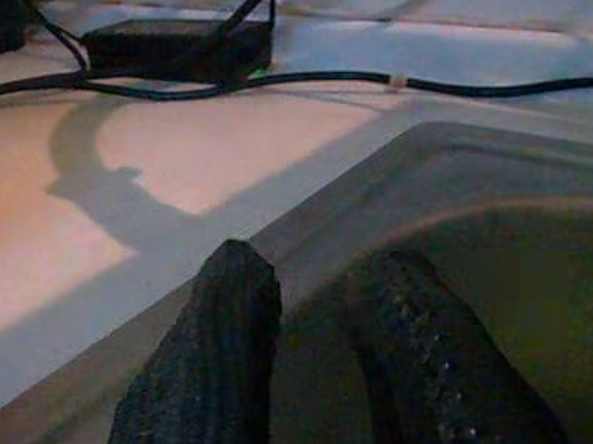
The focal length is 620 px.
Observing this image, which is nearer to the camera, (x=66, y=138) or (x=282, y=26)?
(x=66, y=138)

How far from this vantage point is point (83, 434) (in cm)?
14.8

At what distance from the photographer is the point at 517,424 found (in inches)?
2.43

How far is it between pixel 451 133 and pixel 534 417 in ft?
0.851

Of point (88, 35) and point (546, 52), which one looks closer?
point (546, 52)

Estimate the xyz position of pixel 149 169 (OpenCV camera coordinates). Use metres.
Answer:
(-0.072, -0.025, 0.294)

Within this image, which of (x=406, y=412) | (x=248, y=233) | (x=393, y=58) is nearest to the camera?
(x=406, y=412)

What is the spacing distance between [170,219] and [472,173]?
133 mm

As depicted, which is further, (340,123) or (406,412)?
(340,123)

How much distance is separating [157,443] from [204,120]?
301 mm

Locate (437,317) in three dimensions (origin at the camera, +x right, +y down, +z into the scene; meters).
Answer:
(0.017, 0.012, 0.075)

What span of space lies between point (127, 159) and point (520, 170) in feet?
0.612

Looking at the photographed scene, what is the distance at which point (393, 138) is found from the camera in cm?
31.3

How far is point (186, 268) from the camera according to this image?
21.4cm

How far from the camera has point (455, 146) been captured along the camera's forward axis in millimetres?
295

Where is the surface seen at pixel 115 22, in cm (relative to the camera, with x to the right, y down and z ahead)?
(-15.0, -16.5, 49.7)

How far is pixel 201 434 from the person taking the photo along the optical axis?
61mm

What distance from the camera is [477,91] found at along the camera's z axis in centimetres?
35.2

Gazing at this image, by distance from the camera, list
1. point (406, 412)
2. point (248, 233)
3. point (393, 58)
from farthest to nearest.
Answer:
point (393, 58) → point (248, 233) → point (406, 412)

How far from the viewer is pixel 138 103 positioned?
384mm

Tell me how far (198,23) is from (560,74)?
247 millimetres

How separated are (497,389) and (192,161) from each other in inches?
9.81

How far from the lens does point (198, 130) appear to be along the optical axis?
1.100ft
